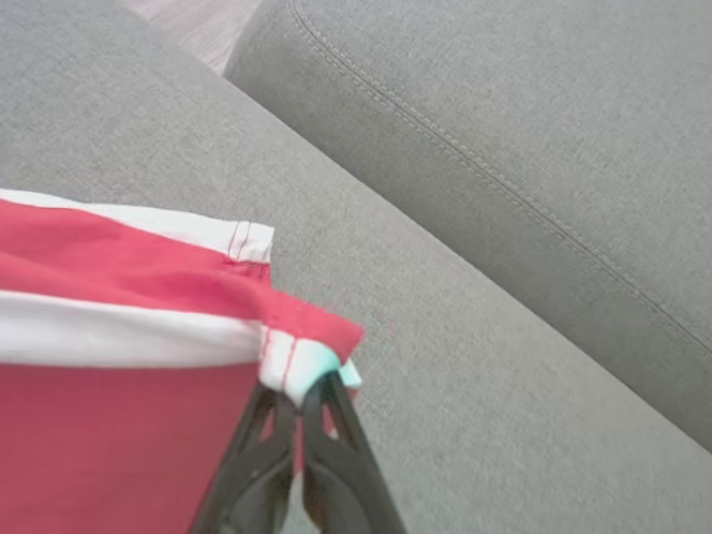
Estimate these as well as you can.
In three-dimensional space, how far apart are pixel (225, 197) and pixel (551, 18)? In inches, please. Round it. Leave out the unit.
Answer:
13
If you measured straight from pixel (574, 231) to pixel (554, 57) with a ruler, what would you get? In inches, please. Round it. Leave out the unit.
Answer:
5
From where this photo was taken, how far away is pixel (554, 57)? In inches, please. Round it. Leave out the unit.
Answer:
17
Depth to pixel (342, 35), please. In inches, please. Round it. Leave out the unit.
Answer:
16
